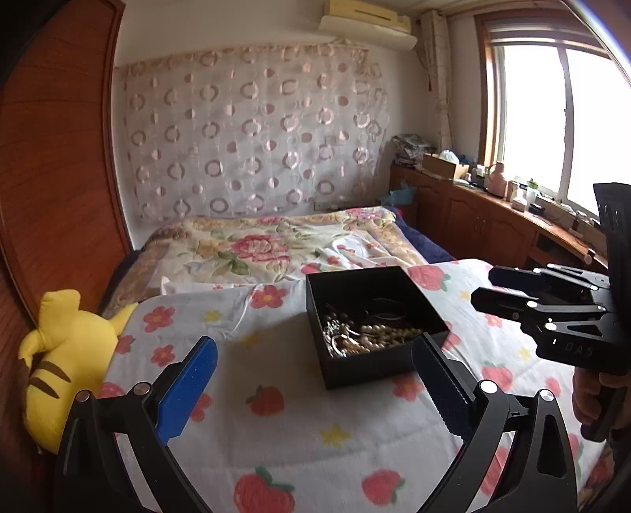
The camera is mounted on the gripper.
Prompt: how far is it the point at 361,107 to the point at 403,245
In m, please. Round it.
Response: About 1.42 m

Prompt: Work out whether the point at 317,470 or the point at 232,209 is the more distant one.
Response: The point at 232,209

Prompt: Given the point at 186,287 and the point at 361,107, return the one farther from the camera.
Response: The point at 361,107

Prompt: Is the point at 285,364 at less than 0.3 m from the camera? Return a boolean.
Response: True

Prompt: How far is the point at 403,245 from where the picture was taken? In m, please. Round it.
Response: About 1.11 m

